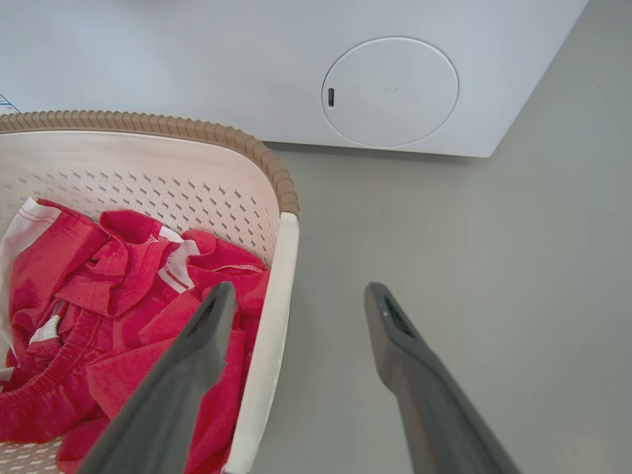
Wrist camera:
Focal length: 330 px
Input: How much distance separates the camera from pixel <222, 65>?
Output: roughly 24.1 cm
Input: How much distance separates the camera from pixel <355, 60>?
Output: roughly 22.4 cm
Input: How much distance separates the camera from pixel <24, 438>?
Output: roughly 17.8 cm
